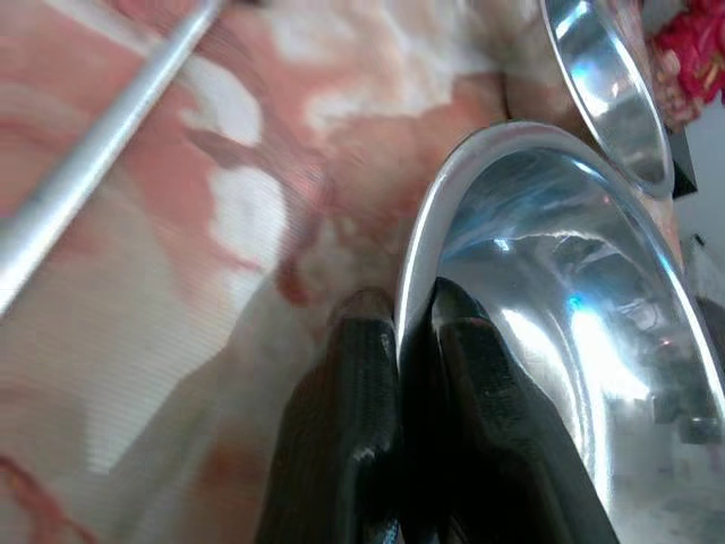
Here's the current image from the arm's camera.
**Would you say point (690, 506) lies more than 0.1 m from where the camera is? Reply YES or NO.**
YES.

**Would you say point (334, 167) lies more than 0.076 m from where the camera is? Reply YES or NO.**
YES.

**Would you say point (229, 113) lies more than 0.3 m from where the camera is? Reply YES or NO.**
NO.

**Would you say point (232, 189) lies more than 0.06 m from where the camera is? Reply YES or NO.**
YES.

